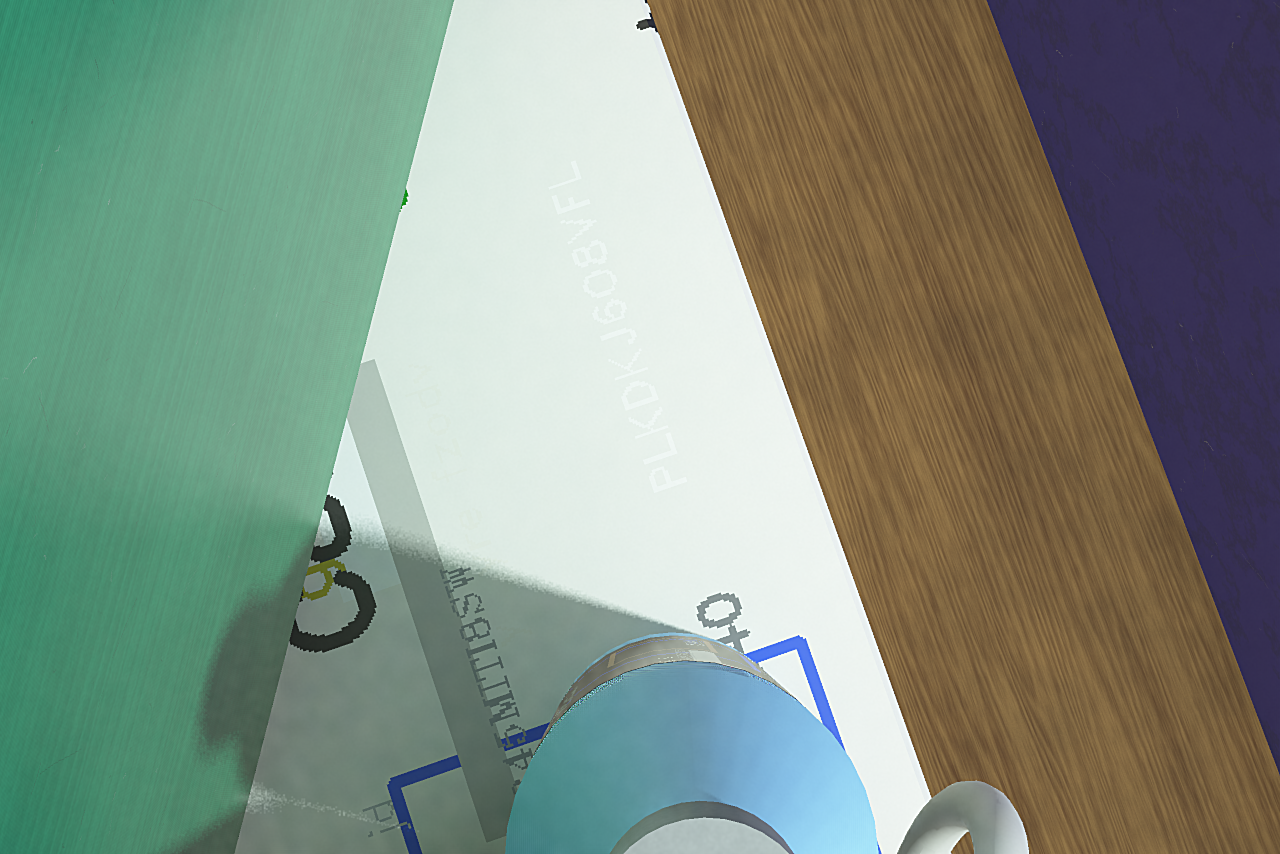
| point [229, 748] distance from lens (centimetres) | 32 |
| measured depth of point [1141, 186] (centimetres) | 91 |
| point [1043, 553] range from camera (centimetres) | 102 |
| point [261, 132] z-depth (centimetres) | 24 |
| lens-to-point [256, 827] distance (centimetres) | 34 |
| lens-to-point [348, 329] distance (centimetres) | 33 |
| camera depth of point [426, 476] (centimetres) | 35 |
